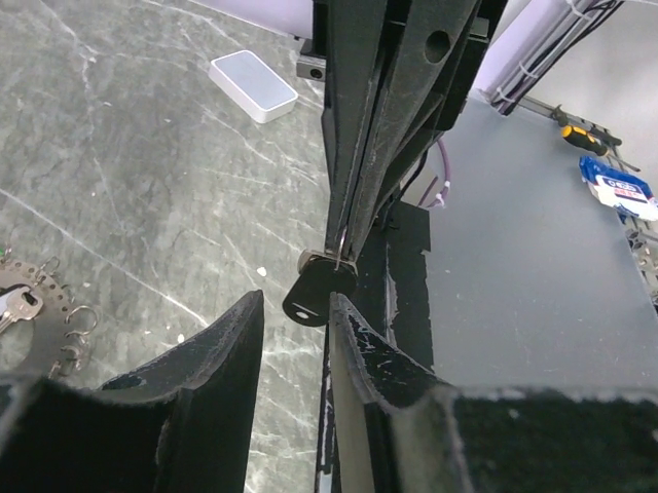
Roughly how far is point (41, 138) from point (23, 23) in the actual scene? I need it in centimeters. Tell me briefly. As the crow flies, point (41, 138) to point (23, 23) is 18.4 cm.
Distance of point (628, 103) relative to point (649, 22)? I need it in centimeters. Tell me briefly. Measured in 3D, the distance from point (649, 22) to point (628, 103) is 14.3 cm.
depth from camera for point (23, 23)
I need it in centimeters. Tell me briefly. Measured from the camera, point (23, 23) is 50.8 cm away.
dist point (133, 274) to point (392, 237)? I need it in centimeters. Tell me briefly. The Euclidean distance from point (133, 274) to point (392, 237) measures 29.2 cm.
